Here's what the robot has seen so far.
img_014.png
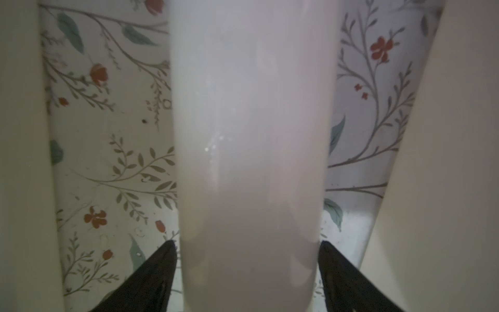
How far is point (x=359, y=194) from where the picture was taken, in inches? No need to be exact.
~5 inches

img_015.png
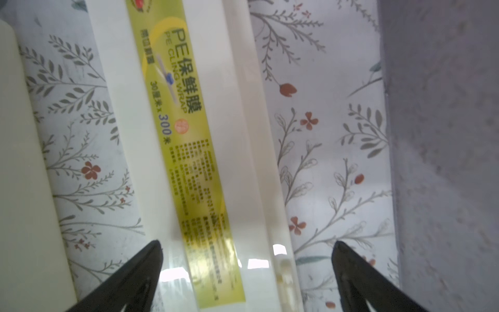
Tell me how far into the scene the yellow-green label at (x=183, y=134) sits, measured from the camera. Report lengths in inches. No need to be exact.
~4 inches

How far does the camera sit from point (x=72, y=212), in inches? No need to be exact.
~6 inches

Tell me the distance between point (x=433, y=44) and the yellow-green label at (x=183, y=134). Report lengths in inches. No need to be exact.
~7 inches

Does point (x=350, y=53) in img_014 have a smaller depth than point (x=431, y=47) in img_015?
yes

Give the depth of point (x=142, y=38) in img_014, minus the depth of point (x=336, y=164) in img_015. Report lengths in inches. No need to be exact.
-1 inch

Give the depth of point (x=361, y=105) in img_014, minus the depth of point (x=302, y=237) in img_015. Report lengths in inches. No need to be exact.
-1 inch

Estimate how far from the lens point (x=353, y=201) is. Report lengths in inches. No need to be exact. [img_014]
~5 inches

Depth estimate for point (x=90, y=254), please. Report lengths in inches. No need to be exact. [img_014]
~5 inches

